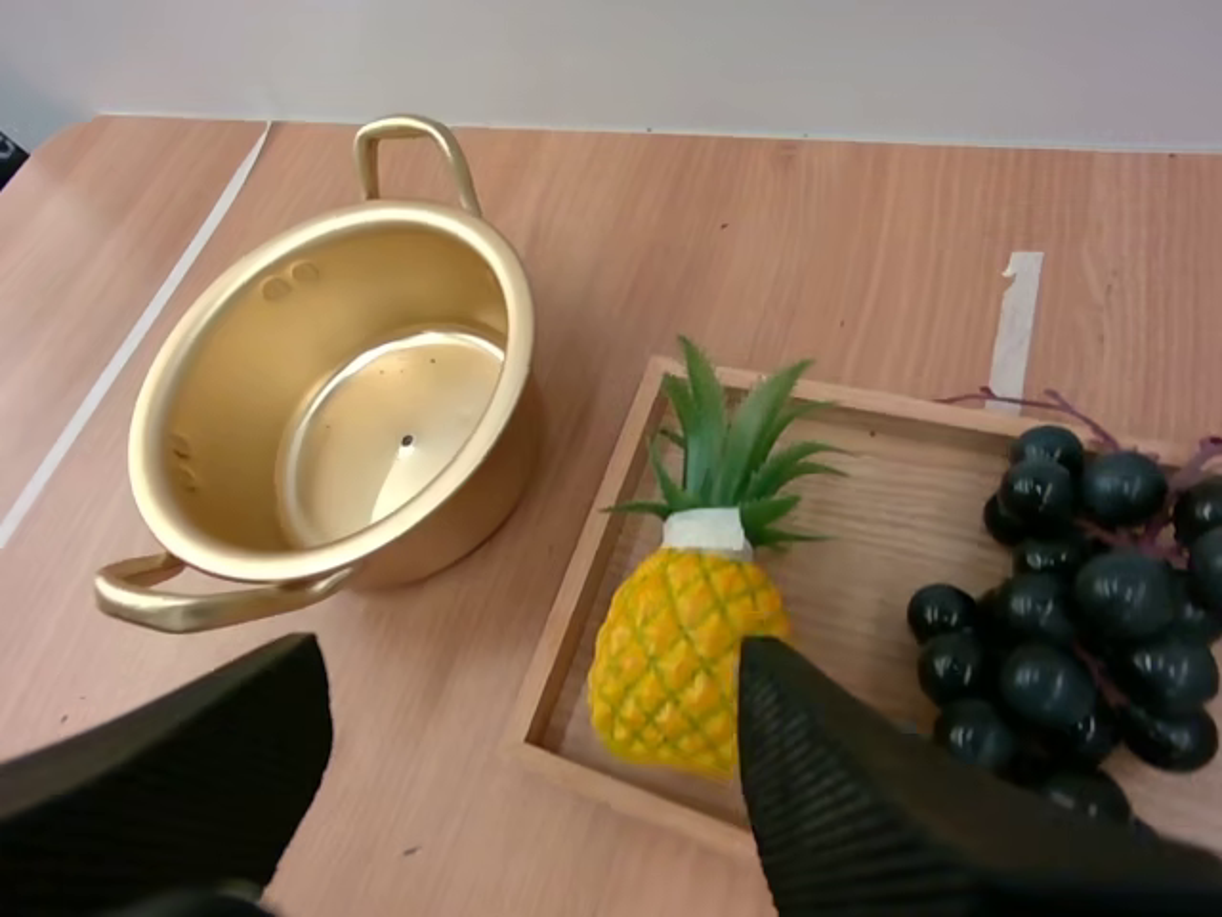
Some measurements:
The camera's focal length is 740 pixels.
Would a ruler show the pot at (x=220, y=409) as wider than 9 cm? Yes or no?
Yes
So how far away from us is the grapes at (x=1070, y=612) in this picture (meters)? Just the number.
0.191
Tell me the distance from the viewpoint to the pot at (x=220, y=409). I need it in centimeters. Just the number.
31.3
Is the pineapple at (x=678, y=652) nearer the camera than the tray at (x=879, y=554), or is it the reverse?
pineapple
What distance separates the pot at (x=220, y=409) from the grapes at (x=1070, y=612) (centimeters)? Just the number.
31.7
